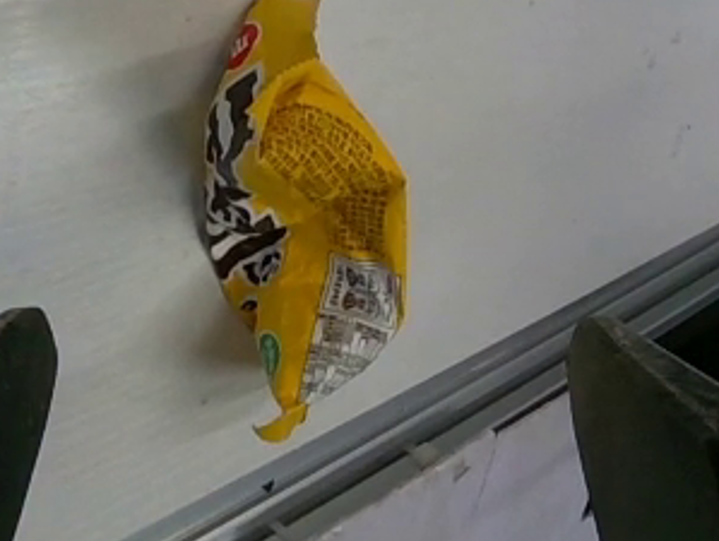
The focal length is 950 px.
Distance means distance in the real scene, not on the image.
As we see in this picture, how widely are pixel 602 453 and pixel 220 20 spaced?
0.140 metres

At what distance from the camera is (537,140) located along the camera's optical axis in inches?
13.07

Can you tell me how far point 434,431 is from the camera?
1.205 ft

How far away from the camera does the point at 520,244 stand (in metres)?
0.352

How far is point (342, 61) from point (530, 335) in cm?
17.2

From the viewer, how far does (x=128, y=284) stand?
0.237 meters

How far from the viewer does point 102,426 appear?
0.251 meters

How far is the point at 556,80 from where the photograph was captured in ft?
1.067

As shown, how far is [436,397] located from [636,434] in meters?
0.241

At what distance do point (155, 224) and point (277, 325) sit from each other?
0.041 metres

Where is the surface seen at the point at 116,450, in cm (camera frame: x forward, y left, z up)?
(25.9, 6.6, -4.9)

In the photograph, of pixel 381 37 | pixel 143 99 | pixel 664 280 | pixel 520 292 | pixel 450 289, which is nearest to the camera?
pixel 143 99

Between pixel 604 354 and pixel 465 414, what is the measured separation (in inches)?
9.85

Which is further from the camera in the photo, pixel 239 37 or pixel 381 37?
pixel 381 37

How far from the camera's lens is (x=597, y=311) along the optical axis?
0.416 meters

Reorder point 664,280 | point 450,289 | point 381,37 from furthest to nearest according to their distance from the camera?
point 664,280 > point 450,289 > point 381,37

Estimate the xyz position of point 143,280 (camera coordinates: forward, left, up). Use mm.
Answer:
(240, 55, -2)

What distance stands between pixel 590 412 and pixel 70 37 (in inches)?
5.23

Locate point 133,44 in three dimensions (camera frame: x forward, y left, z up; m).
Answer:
(0.210, 0.051, 0.051)

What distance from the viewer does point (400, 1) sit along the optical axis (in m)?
0.260

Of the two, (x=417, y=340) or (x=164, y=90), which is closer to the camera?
(x=164, y=90)

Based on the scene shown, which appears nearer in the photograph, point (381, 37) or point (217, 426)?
point (381, 37)

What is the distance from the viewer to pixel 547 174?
345 millimetres
